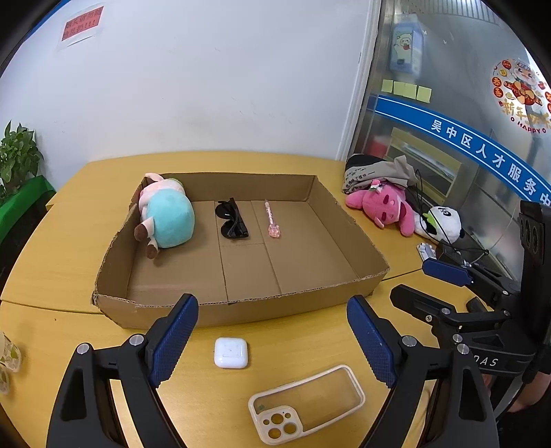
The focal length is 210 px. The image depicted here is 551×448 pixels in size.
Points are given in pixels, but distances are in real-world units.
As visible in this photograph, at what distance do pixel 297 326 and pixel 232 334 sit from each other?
0.319ft

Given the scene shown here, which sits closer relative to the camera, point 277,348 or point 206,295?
point 277,348

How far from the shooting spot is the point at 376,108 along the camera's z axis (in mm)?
877

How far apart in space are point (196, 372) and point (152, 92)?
0.952 m

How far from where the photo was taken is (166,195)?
0.326 m

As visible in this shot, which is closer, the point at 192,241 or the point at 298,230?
the point at 192,241

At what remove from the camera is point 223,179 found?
48.7 cm

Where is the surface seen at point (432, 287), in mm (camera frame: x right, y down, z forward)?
(399, 125, 408)

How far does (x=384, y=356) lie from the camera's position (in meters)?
0.066

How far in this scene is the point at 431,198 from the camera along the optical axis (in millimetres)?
697

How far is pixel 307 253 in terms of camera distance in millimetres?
428

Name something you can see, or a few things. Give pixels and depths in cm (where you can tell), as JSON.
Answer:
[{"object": "white earbud case", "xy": [231, 352], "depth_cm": 23.4}, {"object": "shallow cardboard box", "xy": [241, 307], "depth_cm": 23.7}, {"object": "pink pen", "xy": [271, 221], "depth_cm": 47.4}, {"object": "clear phone case", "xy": [307, 401]}, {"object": "pink plush", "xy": [382, 203], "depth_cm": 54.0}, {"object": "panda plush", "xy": [444, 224], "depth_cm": 51.3}]

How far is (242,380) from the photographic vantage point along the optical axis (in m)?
0.223

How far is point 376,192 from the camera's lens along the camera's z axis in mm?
551

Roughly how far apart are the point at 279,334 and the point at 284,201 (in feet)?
1.244

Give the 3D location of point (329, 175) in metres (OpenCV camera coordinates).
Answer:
(0.244, -0.268, 0.858)

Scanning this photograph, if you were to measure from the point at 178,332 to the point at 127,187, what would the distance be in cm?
63.0

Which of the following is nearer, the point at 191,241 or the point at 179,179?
the point at 191,241
